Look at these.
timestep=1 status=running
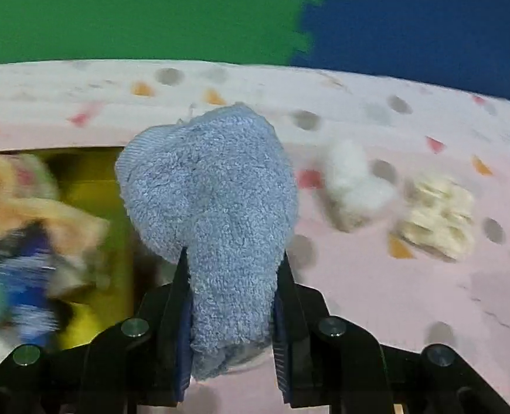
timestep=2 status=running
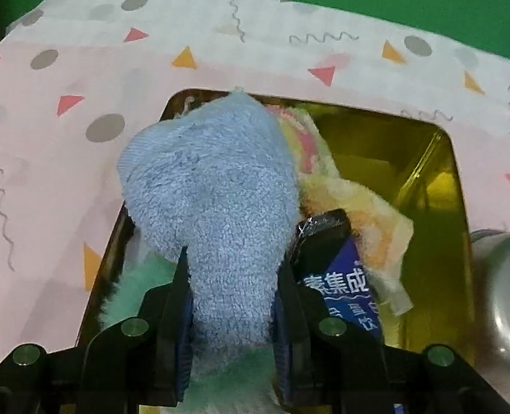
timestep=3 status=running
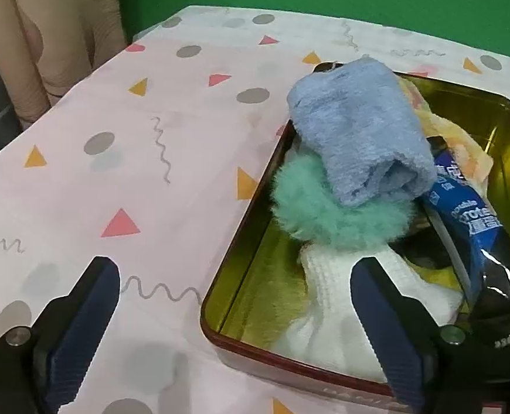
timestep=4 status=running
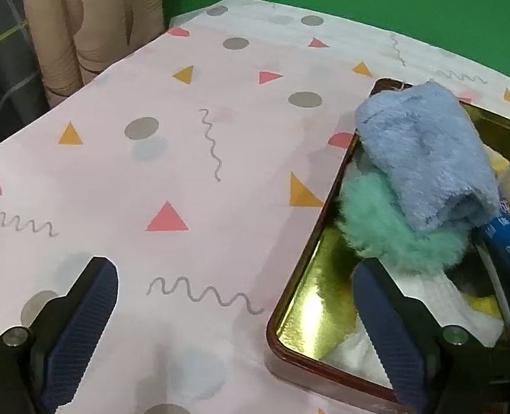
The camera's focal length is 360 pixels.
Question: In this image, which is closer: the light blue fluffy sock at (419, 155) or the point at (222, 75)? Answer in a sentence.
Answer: It looks like the light blue fluffy sock at (419, 155) is nearer.

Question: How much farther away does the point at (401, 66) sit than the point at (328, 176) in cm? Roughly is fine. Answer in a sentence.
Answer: My estimate is 10 cm.

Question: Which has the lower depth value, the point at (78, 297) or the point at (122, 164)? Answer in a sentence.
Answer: The point at (78, 297) is closer to the camera.

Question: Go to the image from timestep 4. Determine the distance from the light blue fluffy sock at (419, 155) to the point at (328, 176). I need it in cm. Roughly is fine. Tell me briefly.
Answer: roughly 10 cm

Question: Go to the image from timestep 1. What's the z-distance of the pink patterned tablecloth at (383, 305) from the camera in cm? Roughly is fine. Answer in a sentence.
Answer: The camera is 28 cm from the pink patterned tablecloth at (383, 305).

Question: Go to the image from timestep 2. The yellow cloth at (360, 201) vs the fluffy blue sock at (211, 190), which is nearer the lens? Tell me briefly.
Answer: Closer: the fluffy blue sock

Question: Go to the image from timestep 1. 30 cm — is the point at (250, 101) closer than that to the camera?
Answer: no

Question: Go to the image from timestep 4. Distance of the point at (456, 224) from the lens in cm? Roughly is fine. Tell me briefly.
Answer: Maybe 17 cm.

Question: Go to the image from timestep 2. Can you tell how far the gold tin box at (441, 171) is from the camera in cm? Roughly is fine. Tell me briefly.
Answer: Around 20 cm.

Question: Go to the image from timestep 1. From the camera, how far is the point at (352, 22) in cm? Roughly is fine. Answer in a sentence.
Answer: The depth is 41 cm.

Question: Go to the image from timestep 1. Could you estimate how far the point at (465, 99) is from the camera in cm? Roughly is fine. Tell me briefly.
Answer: 47 cm from the camera.

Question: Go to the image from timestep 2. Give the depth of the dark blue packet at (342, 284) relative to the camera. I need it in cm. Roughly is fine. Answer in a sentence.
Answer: I'd say 15 cm.

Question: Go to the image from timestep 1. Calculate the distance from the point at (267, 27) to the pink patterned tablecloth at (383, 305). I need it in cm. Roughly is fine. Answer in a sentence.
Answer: That's roughly 35 cm.

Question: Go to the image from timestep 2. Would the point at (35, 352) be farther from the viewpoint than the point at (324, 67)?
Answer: no

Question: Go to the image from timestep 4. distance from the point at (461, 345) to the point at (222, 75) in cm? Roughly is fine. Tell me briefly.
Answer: About 35 cm.

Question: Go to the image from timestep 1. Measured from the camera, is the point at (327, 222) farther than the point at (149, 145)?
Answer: yes

